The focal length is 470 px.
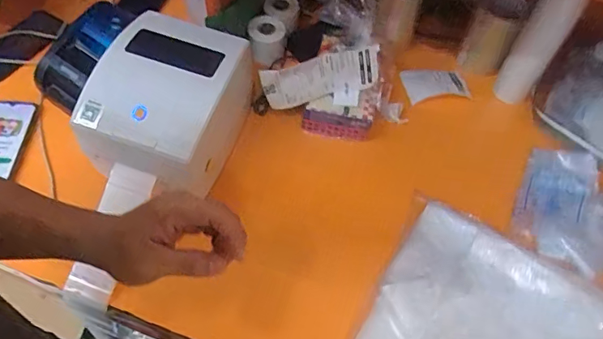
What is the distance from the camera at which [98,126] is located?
61.4 centimetres

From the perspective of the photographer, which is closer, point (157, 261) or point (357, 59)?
point (157, 261)

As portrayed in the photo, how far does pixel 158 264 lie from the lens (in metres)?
0.39

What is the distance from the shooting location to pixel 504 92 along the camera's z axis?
857mm

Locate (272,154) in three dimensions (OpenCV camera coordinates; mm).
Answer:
(-47, -25, 778)

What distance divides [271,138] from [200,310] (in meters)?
0.30

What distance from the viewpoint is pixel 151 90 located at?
660mm

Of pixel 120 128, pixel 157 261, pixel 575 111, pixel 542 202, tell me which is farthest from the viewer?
pixel 575 111

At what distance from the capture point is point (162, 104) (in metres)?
0.66

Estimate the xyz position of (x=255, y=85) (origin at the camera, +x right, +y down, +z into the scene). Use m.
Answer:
(-0.073, -0.135, 0.760)

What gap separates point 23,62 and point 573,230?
0.94 metres

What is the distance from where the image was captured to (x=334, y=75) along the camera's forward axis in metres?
0.76

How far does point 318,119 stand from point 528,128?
1.192 ft

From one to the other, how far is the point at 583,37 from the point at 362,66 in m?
0.34

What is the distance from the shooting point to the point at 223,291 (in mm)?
651

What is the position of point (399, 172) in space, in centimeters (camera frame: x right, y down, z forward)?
(16.1, 0.5, 77.5)

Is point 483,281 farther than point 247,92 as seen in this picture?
No

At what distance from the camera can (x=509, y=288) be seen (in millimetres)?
650

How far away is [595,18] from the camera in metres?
0.69

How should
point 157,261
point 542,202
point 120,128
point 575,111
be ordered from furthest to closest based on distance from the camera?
point 575,111 > point 542,202 > point 120,128 > point 157,261

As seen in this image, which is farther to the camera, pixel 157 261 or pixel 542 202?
pixel 542 202

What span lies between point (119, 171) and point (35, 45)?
1.242 feet

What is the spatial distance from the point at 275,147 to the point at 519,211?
1.303 ft
